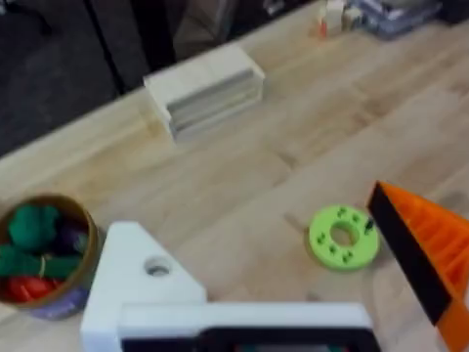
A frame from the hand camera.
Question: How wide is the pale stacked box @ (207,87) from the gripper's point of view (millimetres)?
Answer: 119 mm

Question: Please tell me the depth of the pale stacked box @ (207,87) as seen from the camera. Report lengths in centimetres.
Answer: 59.5 cm

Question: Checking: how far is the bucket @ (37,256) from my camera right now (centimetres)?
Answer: 43.6 cm

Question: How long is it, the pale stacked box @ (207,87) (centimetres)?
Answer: 18.8 cm

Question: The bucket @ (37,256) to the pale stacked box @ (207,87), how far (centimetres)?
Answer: 36.2 cm

